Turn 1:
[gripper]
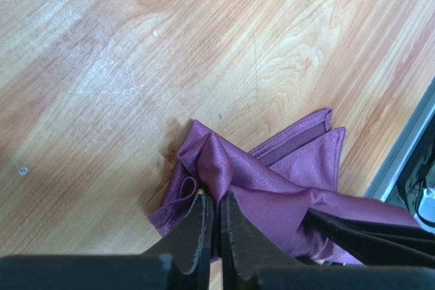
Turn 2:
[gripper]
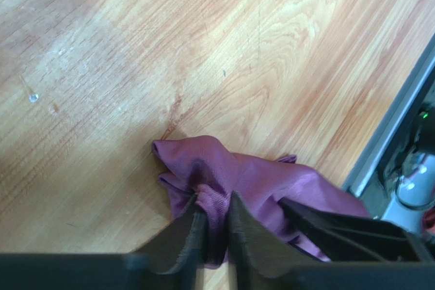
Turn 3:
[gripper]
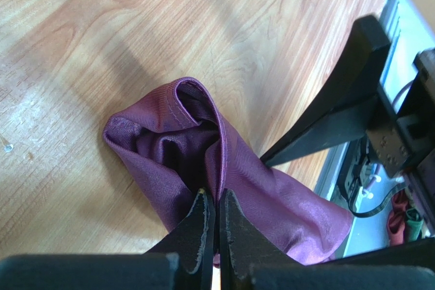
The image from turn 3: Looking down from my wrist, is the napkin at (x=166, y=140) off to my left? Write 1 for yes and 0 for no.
1
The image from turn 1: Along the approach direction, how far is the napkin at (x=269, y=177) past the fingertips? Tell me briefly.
It's 2.8 cm.
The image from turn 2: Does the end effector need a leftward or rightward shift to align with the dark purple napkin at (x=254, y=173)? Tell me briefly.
I'm going with right.
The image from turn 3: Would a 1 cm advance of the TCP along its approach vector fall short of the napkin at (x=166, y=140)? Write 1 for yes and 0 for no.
1
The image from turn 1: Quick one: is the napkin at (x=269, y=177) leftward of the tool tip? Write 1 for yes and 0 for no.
0
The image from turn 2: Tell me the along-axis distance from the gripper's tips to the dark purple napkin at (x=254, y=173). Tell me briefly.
3.2 cm forward.
